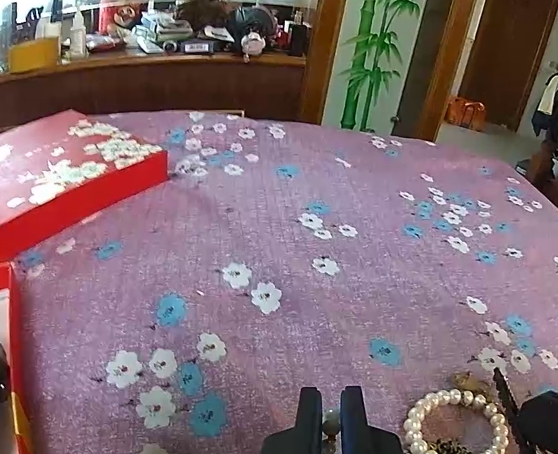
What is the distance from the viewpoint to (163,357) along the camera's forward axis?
230 mm

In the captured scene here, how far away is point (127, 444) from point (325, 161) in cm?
41.0

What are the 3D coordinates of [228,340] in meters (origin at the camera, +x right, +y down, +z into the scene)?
(-0.034, 0.072, 0.246)

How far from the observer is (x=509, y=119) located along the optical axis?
13.531 feet

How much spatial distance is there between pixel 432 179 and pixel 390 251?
218 mm

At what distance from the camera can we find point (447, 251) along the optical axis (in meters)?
0.367

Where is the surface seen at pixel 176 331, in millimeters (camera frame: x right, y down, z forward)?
(-69, 66, 248)

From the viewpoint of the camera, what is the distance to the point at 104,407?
0.193m

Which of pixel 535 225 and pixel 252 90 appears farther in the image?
pixel 252 90

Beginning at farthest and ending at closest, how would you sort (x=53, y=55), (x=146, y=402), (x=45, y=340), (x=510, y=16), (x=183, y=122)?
(x=510, y=16) > (x=53, y=55) > (x=183, y=122) > (x=45, y=340) > (x=146, y=402)

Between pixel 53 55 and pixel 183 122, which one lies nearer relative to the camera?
pixel 183 122

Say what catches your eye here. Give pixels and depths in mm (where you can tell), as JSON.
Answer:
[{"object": "open red box", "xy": [20, 382], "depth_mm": 181}, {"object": "bead strand", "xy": [330, 446]}]

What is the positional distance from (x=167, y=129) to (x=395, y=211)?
1.069 ft

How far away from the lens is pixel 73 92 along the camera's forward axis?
65.2cm

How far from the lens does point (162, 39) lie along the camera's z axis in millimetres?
681

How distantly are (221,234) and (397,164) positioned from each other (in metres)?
0.306

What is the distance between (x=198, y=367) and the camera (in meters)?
0.226

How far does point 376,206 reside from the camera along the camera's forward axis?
0.425 metres
